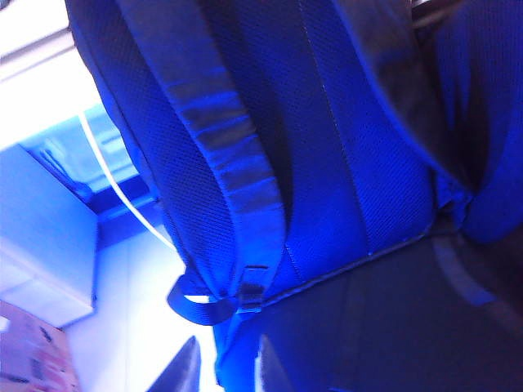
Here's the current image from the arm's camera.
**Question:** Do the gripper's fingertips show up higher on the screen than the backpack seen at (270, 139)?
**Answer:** No.

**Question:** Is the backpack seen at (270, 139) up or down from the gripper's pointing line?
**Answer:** To aim directly at the backpack seen at (270, 139), the end effector must shift, in its own frame, down.

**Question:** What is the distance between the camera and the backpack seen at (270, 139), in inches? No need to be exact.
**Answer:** From the viewpoint of this photo, the backpack seen at (270, 139) is 15 inches away.

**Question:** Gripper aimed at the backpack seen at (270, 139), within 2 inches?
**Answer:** No.

